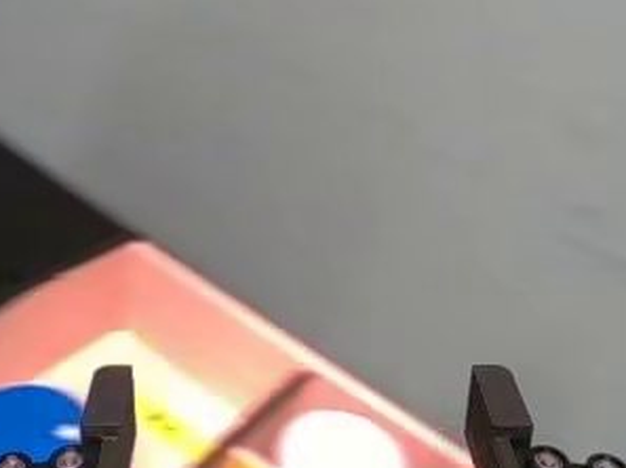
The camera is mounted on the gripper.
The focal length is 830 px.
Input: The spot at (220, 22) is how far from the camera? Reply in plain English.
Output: Roughly 21.3 inches.
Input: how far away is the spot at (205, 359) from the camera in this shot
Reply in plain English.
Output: I'd say 15.8 inches.
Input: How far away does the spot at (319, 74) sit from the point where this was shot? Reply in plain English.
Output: It's about 20.1 inches away.
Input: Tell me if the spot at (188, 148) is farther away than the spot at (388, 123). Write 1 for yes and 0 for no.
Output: 1
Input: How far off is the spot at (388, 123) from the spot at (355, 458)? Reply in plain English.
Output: Around 11.0 inches, point to point.
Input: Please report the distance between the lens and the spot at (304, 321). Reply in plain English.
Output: It's roughly 23.1 inches from the lens.
